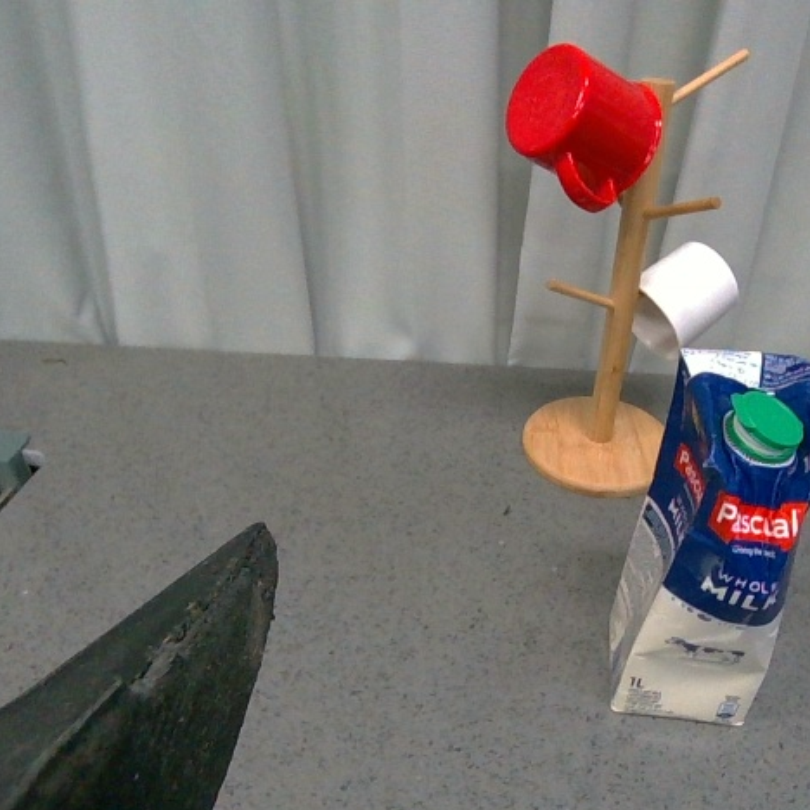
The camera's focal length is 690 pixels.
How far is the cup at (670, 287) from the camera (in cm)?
51.8
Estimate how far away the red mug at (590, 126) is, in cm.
40.8
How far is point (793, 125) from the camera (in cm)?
58.0
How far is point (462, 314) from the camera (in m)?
0.68
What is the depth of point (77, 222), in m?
0.65
